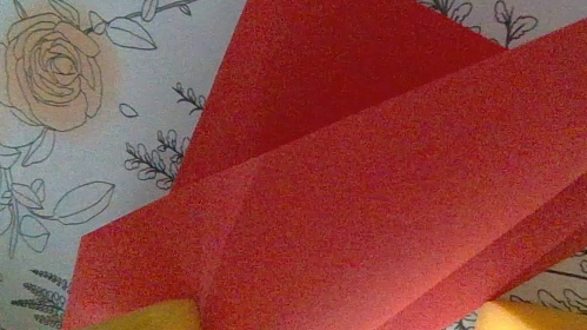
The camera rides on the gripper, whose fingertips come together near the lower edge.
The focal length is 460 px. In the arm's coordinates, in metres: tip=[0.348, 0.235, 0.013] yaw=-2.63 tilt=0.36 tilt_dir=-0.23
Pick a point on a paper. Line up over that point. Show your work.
Paper: at (338, 212)
Where the gripper would land: (345, 319)
Offset right in the picture: about 0.001 m
Offset up in the picture: about 0.024 m
Picture right, in the arm's axes = (cos(yaw), sin(yaw)) = (cos(-2.63), sin(-2.63)) = (-0.872, -0.490)
Picture up, in the arm's axes = (-sin(yaw), cos(yaw)) = (0.490, -0.872)
Move = offset right * picture right + offset up * picture up = 0.001 * (-0.872, -0.490) + 0.024 * (0.490, -0.872) = (0.011, -0.021) m
Target = tip + move = (0.348, 0.235) + (0.011, -0.021) = (0.359, 0.214) m
Distance to move = sqrt(0.011^2 + (-0.021)^2) = 0.024 m
Lined up before the move (within 0.02 m)? 0.024 >= 0.02, so no
